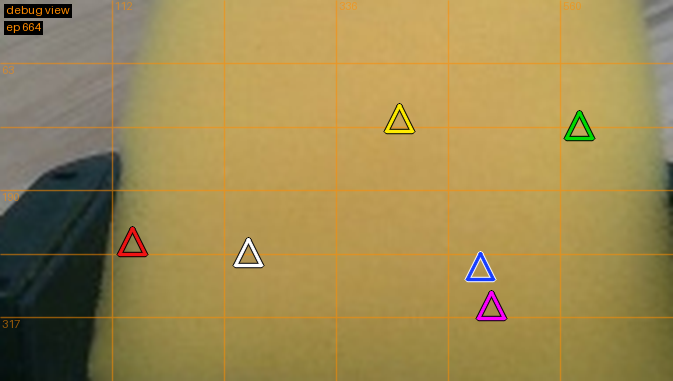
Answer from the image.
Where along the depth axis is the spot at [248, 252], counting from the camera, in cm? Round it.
8
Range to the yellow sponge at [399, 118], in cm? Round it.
8
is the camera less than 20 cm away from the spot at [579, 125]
yep
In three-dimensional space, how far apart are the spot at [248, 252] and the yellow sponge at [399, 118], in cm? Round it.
2
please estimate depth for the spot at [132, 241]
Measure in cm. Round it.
8
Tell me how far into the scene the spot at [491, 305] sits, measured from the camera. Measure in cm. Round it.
8
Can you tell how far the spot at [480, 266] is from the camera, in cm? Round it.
8
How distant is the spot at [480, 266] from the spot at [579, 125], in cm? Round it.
2
